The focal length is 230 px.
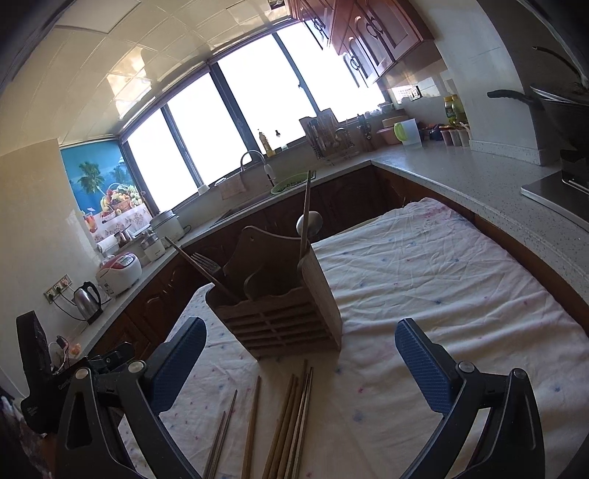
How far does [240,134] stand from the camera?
1823mm

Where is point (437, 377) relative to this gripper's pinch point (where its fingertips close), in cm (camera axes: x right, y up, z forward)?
(5.0, -0.9, -6.7)

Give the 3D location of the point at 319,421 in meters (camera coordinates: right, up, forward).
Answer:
(0.023, -0.188, 0.203)

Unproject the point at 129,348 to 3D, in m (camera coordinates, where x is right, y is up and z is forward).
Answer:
(-0.179, -0.100, 0.174)

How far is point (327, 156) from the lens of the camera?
154.4 cm

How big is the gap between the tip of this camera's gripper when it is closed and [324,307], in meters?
0.148

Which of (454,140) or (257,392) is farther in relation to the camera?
(454,140)

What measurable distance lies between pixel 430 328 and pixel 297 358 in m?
0.190

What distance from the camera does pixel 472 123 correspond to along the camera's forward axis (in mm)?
538

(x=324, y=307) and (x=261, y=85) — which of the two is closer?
(x=324, y=307)

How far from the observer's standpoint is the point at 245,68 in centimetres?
154.2

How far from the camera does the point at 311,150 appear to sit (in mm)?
1683

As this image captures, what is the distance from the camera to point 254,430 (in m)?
0.215

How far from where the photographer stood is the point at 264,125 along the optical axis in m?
1.786

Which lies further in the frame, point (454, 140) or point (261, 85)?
point (261, 85)

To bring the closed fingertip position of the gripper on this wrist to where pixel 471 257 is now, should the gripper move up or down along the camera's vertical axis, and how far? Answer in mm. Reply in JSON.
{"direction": "up", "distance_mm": 29}

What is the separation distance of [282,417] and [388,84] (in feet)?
7.147

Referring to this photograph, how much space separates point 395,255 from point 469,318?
208 millimetres

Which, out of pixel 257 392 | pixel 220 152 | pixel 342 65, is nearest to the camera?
pixel 257 392

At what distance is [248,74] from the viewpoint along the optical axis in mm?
1572

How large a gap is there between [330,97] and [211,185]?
4.521 feet

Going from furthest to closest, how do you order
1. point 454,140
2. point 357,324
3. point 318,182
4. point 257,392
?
point 318,182
point 454,140
point 357,324
point 257,392

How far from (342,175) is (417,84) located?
87.2 centimetres

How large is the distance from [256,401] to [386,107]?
2.029 metres

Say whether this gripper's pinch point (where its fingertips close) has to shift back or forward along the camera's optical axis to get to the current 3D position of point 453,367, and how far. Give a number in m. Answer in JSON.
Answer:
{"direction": "back", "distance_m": 0.068}

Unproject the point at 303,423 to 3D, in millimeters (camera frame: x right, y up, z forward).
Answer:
(5, -193, 204)

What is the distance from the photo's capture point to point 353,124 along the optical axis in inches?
56.80
